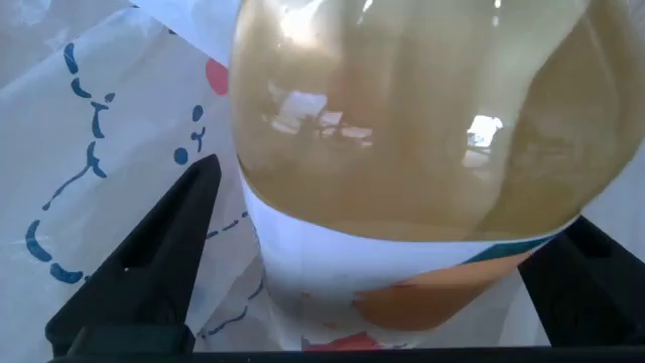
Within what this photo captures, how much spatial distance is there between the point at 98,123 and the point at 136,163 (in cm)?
3.7

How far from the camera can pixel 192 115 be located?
17.8 centimetres

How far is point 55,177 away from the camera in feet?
0.51

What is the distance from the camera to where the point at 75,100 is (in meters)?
0.18

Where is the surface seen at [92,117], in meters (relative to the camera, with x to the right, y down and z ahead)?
(-0.124, -0.034, 0.176)

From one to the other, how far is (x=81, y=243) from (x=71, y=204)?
2.2 cm

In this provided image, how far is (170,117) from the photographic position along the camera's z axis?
0.18m

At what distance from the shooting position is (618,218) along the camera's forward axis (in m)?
0.17

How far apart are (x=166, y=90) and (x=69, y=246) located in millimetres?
94

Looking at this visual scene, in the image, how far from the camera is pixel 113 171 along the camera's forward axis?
6.24 inches

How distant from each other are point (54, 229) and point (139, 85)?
3.52 inches

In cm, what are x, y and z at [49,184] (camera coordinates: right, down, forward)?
(-12.7, 0.2, 15.3)

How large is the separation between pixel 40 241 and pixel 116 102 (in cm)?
8.3

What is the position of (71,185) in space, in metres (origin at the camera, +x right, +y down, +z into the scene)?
(-0.118, 0.003, 0.153)

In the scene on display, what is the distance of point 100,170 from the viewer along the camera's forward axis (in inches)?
6.24

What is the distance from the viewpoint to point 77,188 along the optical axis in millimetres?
153

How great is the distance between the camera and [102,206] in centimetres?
14.8
